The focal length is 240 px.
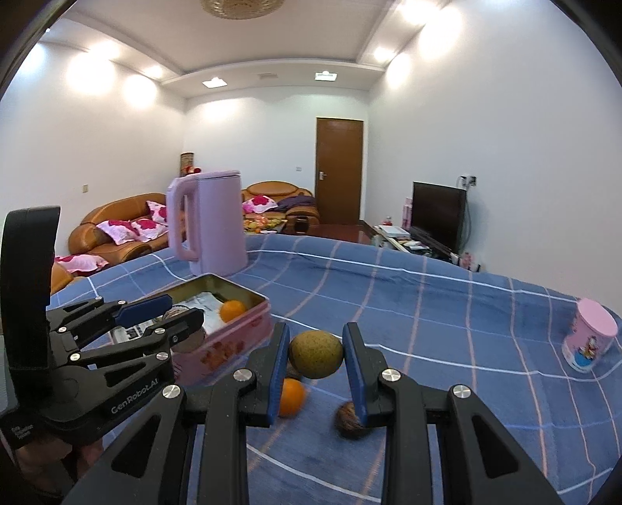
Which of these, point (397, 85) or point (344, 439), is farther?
point (397, 85)

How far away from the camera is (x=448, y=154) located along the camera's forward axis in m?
1.571

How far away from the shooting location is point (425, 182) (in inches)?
80.03

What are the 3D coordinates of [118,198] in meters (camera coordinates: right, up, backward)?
(-2.535, 0.891, -2.236)

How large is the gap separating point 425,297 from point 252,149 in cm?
431.0

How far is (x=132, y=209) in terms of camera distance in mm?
2240

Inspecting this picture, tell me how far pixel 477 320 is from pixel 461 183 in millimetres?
1539

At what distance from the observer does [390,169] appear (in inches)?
115.79

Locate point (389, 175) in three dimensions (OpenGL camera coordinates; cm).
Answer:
(103.9, 125.7, -297.1)

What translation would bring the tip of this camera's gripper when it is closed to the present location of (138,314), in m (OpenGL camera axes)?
(-0.140, -0.001, -0.021)

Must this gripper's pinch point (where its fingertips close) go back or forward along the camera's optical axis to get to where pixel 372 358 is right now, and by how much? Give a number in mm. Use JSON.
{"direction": "back", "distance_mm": 42}

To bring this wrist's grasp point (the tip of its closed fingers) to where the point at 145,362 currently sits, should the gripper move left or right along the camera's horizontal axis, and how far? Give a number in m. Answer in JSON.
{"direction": "left", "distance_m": 0.086}

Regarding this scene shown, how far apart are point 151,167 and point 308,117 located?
2.825 m

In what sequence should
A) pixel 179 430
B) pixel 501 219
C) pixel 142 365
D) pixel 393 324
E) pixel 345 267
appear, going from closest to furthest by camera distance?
pixel 179 430 → pixel 142 365 → pixel 393 324 → pixel 345 267 → pixel 501 219

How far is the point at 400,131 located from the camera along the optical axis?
245.8 centimetres

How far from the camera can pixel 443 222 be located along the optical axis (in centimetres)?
153.7

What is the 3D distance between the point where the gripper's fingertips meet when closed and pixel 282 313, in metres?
0.225

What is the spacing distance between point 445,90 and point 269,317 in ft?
7.319

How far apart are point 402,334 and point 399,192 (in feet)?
8.990

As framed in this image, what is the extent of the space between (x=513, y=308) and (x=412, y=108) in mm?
2634

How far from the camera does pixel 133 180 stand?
2.504 meters

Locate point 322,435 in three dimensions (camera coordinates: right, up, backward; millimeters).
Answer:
(7, -143, -166)

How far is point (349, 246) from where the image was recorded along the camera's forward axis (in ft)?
1.526

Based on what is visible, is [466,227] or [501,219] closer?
[501,219]

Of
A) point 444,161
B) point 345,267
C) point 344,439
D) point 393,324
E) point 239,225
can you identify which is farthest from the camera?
point 444,161

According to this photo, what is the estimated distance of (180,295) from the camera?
0.332 meters

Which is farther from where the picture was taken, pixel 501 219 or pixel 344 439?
pixel 501 219
